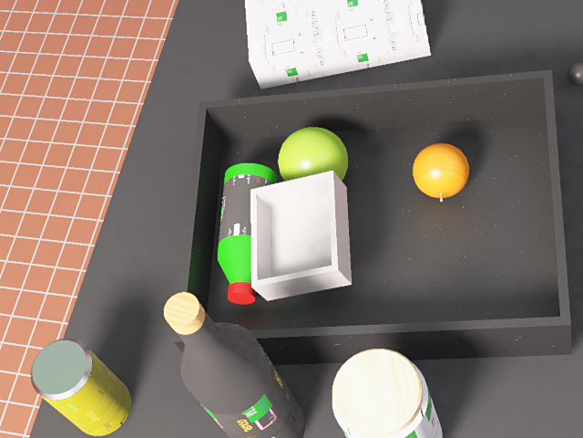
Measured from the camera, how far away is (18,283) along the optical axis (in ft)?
7.447

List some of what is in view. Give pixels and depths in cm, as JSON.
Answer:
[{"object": "bottle", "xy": [232, 375], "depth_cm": 97.8}, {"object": "tray", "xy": [300, 236], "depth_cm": 120.3}]

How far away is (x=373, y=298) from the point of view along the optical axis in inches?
47.63

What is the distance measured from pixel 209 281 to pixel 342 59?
1.030 feet

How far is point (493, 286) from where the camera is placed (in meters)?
1.185

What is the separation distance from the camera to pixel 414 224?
4.076ft

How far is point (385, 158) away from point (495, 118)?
0.133 m

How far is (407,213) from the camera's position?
1251 millimetres

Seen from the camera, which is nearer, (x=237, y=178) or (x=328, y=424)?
(x=328, y=424)

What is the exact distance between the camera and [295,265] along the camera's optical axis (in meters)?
1.191

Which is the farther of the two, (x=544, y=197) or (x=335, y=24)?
(x=335, y=24)

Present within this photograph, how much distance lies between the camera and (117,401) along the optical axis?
1176 millimetres

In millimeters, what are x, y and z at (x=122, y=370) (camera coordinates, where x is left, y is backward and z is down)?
(187, -1240, 168)

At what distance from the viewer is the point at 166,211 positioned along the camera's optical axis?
4.361 ft

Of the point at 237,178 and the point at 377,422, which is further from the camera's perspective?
the point at 237,178

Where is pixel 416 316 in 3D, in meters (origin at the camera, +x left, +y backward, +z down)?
(-0.133, -1.188, 0.103)

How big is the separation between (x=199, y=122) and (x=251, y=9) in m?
0.179

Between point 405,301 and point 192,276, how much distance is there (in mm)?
231
